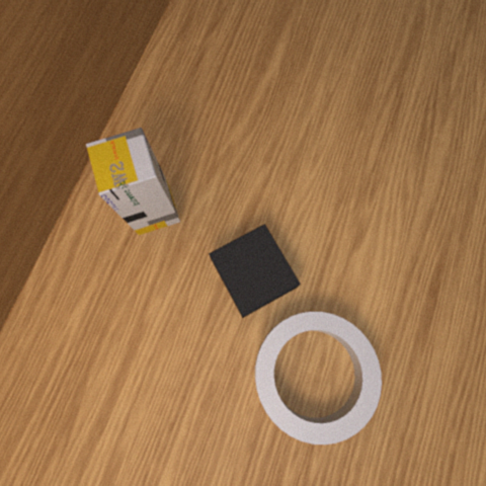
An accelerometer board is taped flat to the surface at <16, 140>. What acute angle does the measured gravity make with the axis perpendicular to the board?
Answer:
~90 deg
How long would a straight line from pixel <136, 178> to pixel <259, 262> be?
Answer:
~13.2 cm
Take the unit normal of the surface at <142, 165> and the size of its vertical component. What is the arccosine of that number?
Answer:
~0 deg
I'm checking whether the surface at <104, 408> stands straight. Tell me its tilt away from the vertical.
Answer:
~90 deg
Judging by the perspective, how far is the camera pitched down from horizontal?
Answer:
~75 deg
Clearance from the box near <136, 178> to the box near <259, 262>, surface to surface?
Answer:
~5.1 cm
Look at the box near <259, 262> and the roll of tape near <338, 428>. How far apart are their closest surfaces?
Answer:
~2.1 cm
